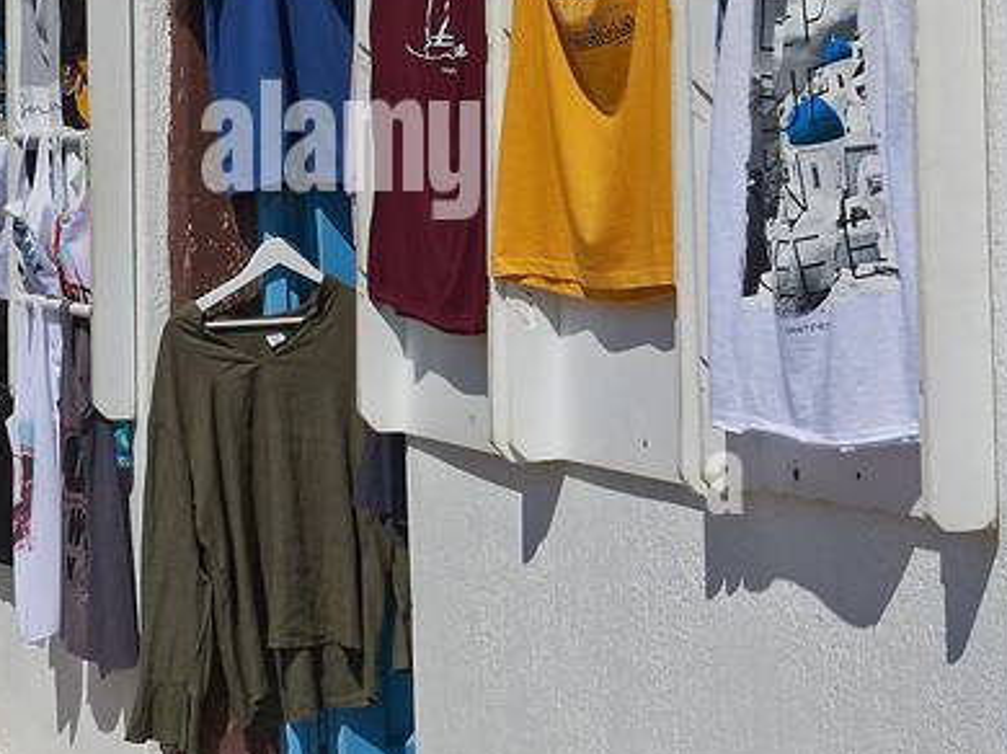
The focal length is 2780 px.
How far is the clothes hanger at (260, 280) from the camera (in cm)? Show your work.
Edge pixels: (207, 321), (293, 245)
Physical size ≈ 28.4 cm
Apparent size = √((293 − 207)² + (321 − 245)²) = 115 px
Depth = focal length × physical size / apparent size = 2780 × 28.4 / 115 = 686.5 cm
